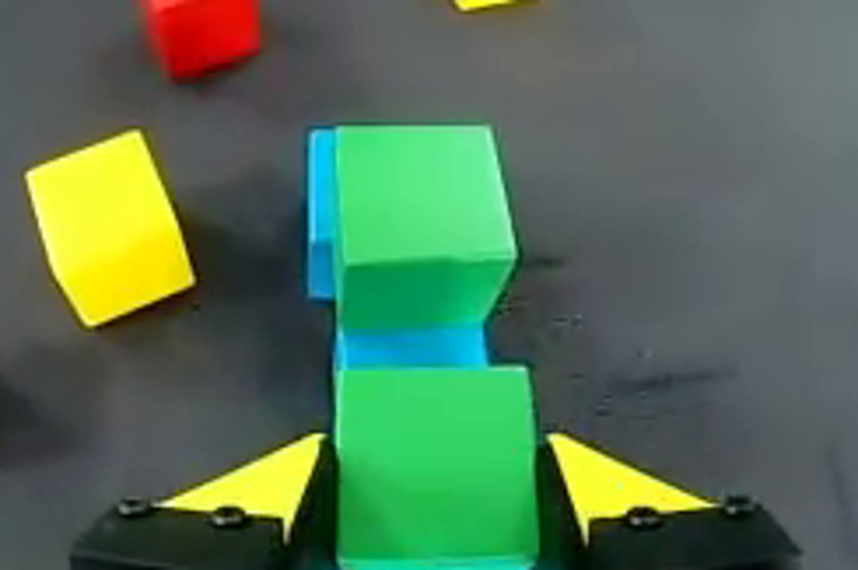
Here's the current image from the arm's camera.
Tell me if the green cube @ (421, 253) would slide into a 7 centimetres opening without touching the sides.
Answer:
Yes
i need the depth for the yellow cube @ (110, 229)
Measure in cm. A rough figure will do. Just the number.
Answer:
15
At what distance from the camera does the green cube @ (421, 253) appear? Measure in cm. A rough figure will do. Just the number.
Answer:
12
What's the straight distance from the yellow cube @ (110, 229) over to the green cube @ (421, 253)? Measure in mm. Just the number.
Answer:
73
